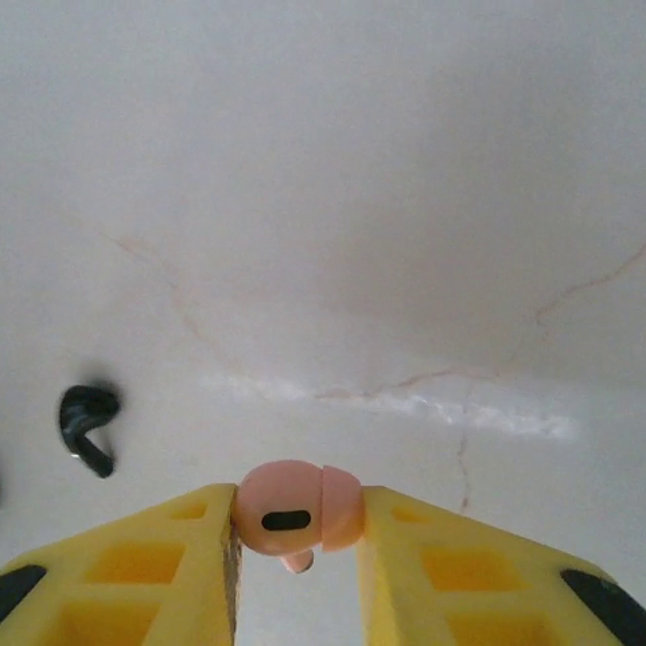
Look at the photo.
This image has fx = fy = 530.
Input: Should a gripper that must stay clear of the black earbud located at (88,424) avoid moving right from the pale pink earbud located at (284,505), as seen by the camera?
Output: No
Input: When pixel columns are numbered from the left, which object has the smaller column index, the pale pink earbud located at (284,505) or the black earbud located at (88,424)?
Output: The black earbud
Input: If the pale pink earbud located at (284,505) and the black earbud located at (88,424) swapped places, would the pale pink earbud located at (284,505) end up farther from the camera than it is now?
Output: Yes
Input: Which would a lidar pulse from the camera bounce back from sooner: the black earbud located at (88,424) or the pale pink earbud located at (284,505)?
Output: The pale pink earbud
